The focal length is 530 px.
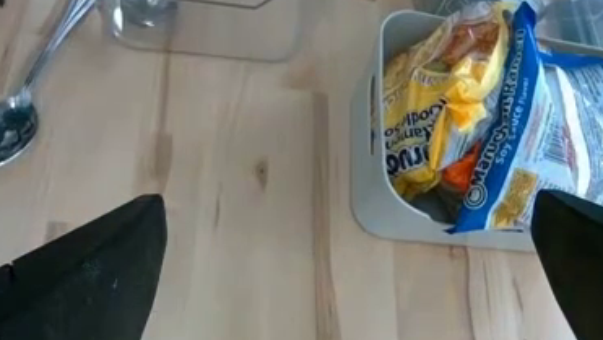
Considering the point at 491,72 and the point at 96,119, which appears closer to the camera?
the point at 491,72

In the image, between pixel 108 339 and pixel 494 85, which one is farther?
pixel 494 85

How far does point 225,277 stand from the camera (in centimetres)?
33.5

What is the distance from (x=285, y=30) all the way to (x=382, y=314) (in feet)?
0.729

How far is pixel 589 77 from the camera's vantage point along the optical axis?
1.057 feet

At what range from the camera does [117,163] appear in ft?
1.128

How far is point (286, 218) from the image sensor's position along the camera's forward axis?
1.173 feet

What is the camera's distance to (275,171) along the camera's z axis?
0.368 m

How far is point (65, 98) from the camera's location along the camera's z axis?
0.350m

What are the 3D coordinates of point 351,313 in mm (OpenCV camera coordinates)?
(32, 91, 346)

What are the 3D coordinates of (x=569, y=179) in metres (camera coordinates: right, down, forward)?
(0.149, 0.005, 0.290)

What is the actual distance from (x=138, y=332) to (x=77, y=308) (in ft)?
0.077

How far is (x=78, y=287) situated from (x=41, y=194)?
11.08 inches

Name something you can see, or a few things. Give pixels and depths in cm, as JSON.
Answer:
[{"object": "small grey tub", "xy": [400, 204], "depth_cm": 30.4}, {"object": "snack bags", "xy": [529, 127], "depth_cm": 28.8}]

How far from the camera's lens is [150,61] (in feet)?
1.230

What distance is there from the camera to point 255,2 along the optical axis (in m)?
0.413

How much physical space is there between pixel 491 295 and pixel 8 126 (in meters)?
0.337
